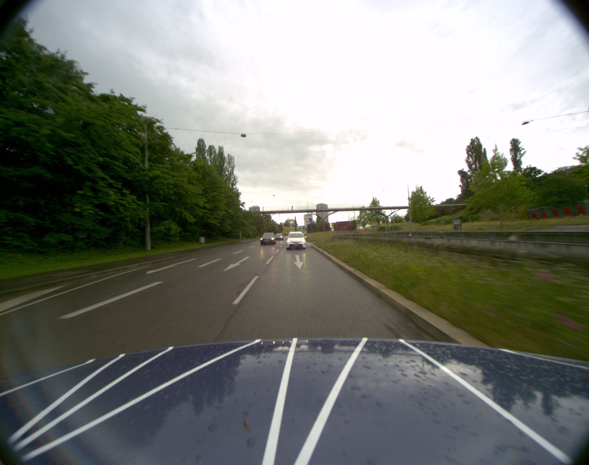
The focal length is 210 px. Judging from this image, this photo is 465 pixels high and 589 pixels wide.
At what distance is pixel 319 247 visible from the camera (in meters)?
16.7

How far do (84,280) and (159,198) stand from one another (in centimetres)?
1569

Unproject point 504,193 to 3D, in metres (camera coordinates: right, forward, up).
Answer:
(30.14, 29.87, 5.94)

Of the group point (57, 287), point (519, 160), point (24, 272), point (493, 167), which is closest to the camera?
point (57, 287)

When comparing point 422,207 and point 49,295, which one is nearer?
point 49,295

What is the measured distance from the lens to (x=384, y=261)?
7430mm

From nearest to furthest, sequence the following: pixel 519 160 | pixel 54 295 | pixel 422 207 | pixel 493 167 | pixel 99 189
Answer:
1. pixel 54 295
2. pixel 99 189
3. pixel 493 167
4. pixel 422 207
5. pixel 519 160

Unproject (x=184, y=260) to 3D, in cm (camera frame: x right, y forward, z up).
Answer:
(-729, 1352, -167)

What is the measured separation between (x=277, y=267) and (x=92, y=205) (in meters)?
13.6

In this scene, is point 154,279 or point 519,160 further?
point 519,160

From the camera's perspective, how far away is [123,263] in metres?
11.8

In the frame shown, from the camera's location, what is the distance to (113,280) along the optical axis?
813cm

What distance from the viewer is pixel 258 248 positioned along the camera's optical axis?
68.6ft

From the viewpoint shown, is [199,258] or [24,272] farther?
[199,258]

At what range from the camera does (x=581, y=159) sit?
21.2m

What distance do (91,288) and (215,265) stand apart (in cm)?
480

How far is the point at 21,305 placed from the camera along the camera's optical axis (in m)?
5.35

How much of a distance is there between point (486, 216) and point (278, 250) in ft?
215

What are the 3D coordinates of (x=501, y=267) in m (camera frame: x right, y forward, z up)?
(5.03, 5.06, -0.79)

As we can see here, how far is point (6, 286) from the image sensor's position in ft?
22.6

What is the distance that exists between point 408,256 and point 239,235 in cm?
4437

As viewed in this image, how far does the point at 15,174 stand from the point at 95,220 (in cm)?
395

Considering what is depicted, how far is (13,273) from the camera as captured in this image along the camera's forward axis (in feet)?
28.6
